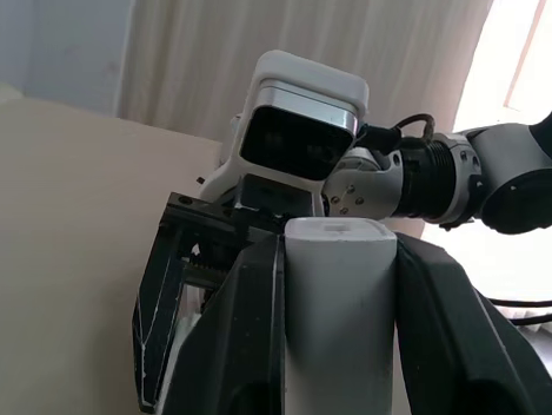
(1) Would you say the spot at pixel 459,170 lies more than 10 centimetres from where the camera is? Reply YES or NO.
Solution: YES
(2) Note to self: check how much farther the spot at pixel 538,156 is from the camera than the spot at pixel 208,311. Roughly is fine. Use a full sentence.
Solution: The distance from the camera to the spot at pixel 538,156 minus the distance to the spot at pixel 208,311 comes out to 23 centimetres.
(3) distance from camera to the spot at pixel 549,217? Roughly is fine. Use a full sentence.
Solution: Looking through the camera, the spot at pixel 549,217 is about 32 centimetres away.
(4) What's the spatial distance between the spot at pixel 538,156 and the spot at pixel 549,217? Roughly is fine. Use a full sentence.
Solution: From the spot at pixel 538,156 to the spot at pixel 549,217 it is 5 centimetres.
